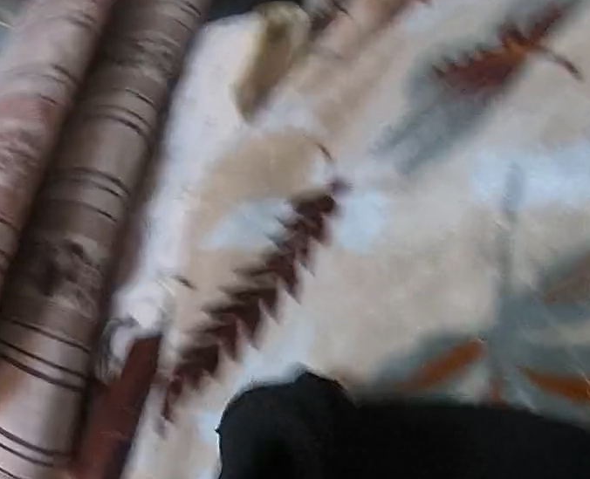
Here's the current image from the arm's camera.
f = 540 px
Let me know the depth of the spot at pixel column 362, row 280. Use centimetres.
26.3 centimetres
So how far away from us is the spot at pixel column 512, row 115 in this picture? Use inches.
9.2 inches
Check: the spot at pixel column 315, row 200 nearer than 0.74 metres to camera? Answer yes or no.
yes
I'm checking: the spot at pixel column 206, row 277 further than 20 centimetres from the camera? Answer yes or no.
yes
